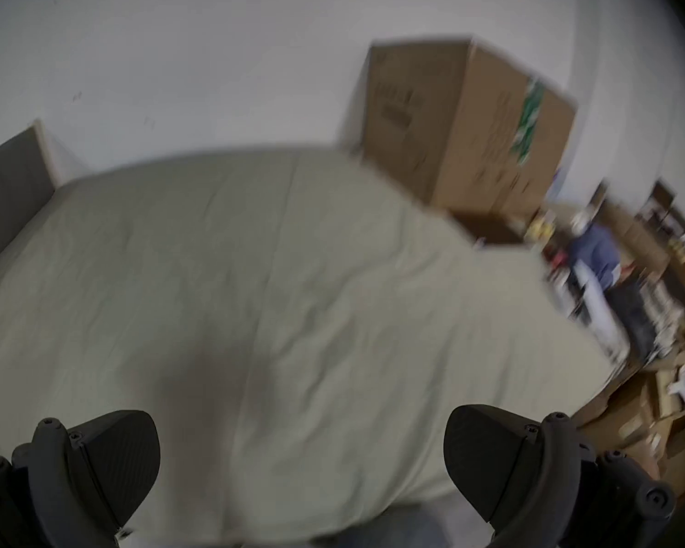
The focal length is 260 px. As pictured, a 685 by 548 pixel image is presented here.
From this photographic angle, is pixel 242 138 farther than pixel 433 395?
Yes

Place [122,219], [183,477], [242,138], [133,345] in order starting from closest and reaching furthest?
[183,477] < [133,345] < [122,219] < [242,138]

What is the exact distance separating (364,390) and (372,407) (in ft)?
0.082

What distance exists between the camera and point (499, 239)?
66.0cm

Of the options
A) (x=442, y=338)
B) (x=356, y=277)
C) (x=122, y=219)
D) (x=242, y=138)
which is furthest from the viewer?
(x=242, y=138)

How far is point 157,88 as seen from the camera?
0.679 metres

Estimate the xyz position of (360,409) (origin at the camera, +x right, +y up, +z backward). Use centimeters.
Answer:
(2.6, -16.8, -29.9)

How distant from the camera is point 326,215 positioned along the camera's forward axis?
1.956 ft

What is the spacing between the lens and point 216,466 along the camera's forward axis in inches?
8.51

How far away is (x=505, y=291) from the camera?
505 millimetres

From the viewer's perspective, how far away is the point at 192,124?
2.763ft

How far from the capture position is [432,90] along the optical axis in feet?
1.922

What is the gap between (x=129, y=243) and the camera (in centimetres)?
43.9

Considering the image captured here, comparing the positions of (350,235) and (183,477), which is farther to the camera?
(350,235)

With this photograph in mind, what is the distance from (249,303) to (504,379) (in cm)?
43.0

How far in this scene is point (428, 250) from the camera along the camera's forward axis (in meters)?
0.557

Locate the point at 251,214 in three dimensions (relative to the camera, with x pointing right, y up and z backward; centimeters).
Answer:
(-20.5, 13.7, -56.0)

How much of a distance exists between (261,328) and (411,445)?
0.853 ft

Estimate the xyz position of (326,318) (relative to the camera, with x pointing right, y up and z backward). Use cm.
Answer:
(-2.4, -6.6, -38.9)

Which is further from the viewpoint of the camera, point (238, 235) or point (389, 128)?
point (389, 128)

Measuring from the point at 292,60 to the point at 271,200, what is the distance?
0.672 metres

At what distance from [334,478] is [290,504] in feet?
0.192

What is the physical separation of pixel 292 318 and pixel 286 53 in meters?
1.004
